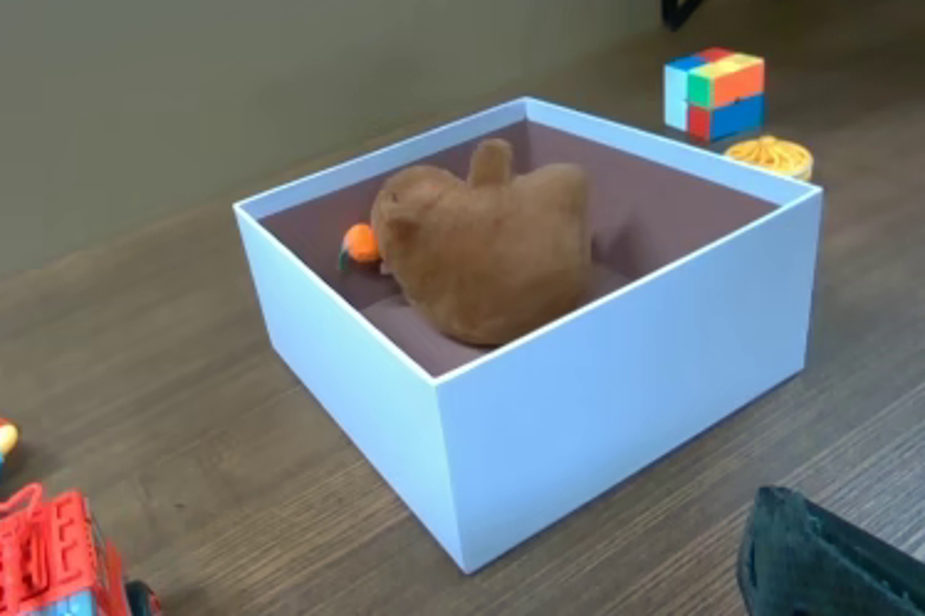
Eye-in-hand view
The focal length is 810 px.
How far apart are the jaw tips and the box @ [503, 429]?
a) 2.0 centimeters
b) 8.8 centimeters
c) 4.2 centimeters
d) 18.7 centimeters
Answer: d
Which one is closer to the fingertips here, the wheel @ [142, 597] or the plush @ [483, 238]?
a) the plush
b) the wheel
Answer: b
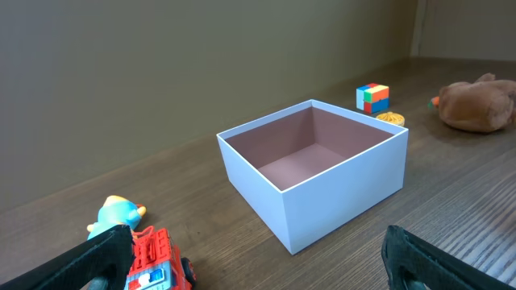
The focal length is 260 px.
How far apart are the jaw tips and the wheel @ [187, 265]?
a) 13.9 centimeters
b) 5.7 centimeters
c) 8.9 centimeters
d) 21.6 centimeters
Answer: d
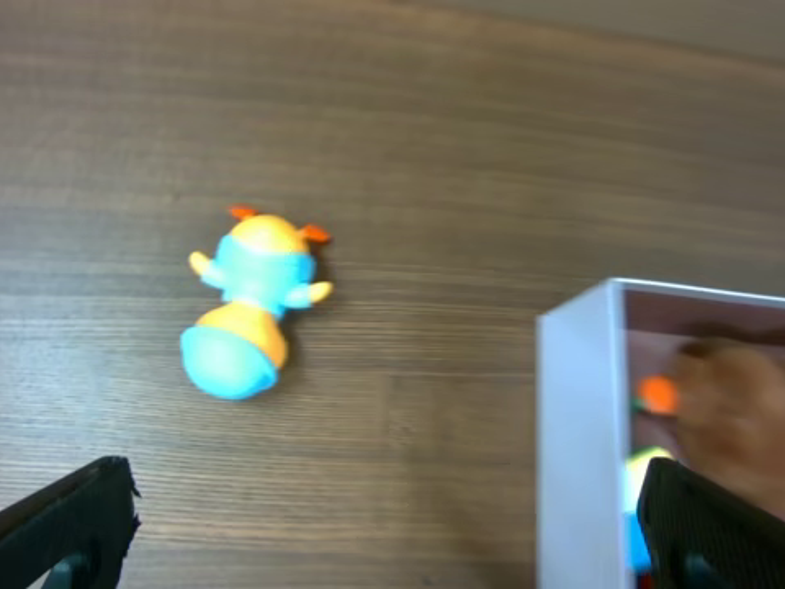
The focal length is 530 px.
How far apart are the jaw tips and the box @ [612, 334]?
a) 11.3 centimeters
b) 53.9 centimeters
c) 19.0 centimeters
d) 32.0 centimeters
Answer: c
